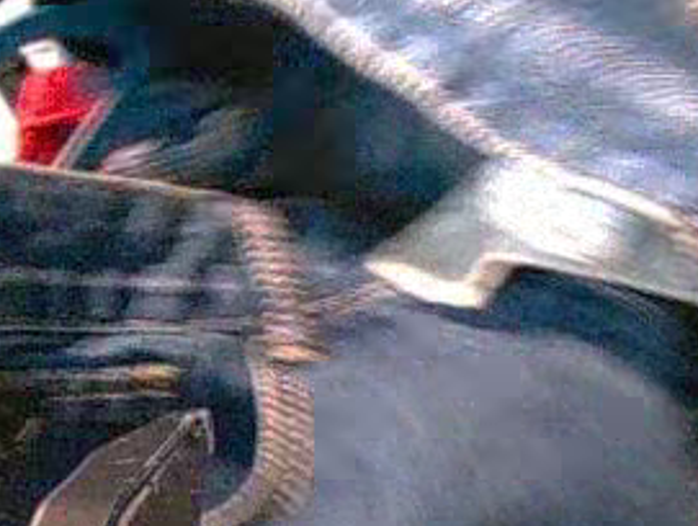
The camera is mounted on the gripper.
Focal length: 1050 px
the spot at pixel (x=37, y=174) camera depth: 9.3 in
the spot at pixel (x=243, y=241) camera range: 9.9 in
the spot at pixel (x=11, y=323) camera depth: 9.4 in
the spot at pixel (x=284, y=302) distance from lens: 9.8 in
